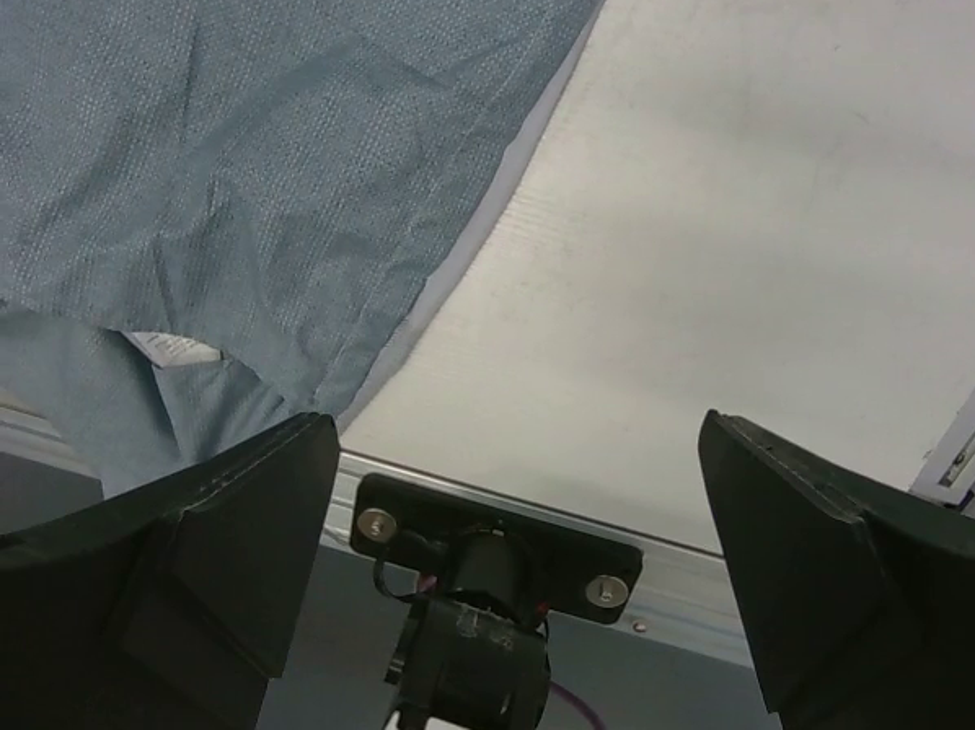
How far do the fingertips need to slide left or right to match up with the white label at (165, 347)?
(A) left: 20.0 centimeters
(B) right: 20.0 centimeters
A
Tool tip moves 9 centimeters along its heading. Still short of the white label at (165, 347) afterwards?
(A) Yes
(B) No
A
